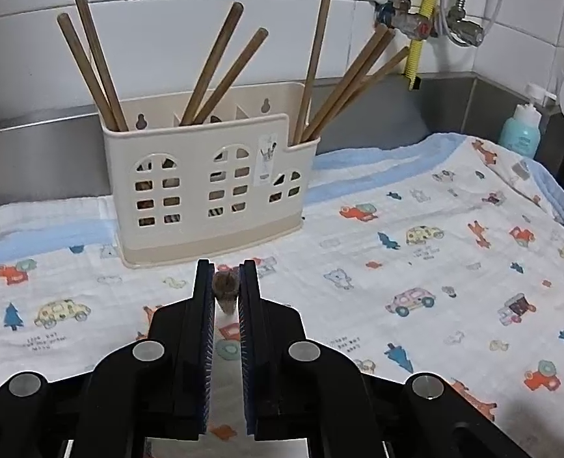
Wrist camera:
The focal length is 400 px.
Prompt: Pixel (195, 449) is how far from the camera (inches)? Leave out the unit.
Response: 9.4

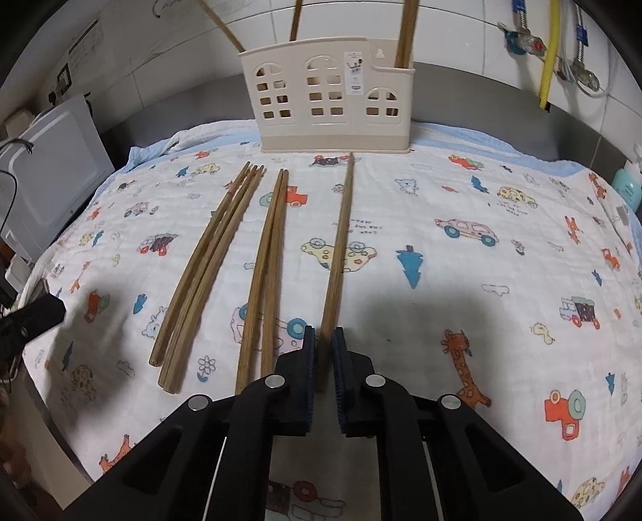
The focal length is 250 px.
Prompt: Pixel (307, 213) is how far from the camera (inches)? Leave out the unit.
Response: 7.9

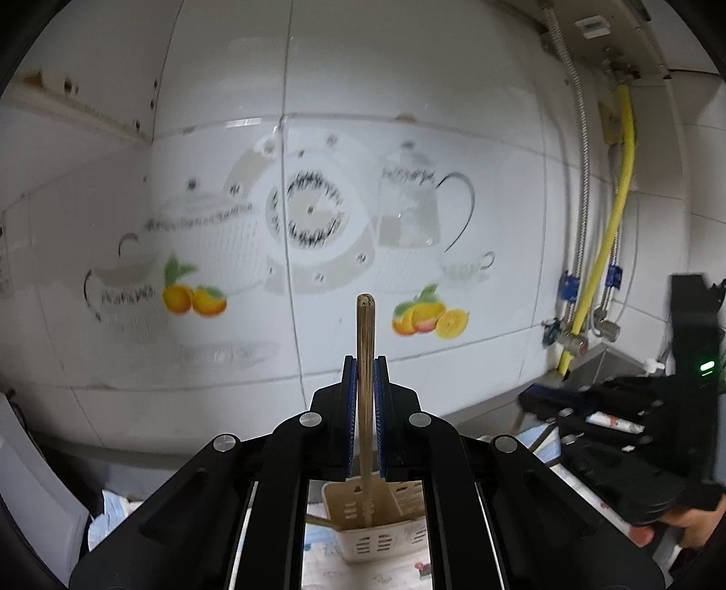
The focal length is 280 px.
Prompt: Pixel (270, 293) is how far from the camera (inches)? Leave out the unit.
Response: 9.7

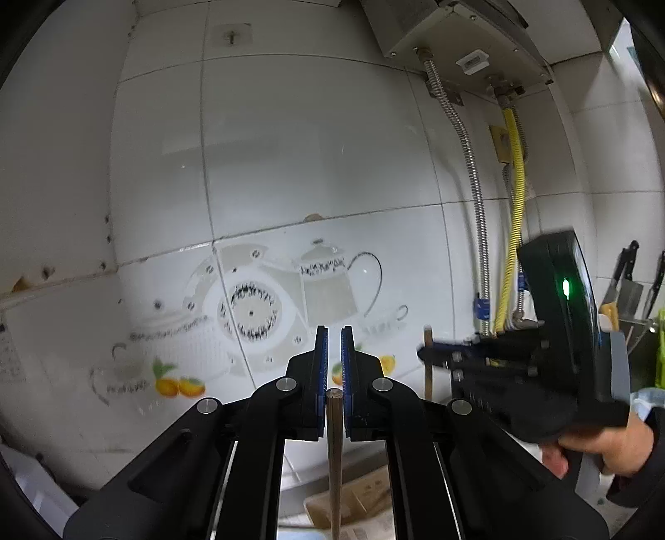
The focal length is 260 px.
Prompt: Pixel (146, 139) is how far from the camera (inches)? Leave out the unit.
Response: 8.3

